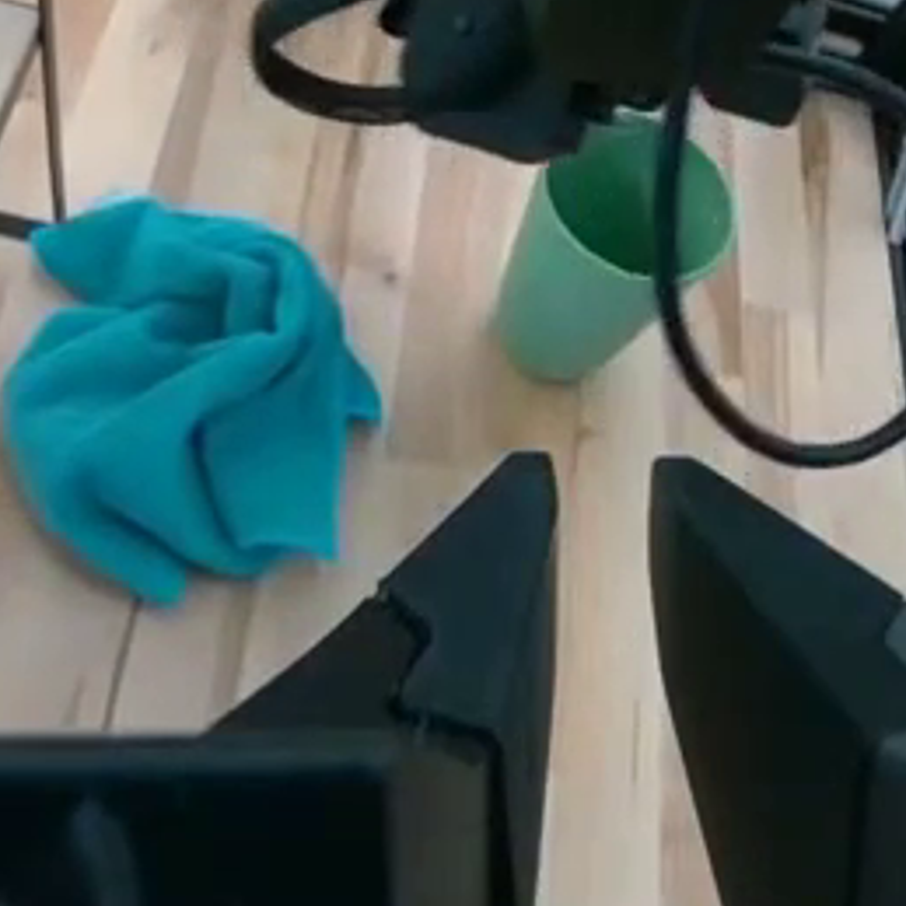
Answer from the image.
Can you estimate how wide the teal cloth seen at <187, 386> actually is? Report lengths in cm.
roughly 13.9 cm
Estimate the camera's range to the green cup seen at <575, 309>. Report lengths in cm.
roughly 48.1 cm
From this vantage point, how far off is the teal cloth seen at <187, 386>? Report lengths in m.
roughly 0.432 m
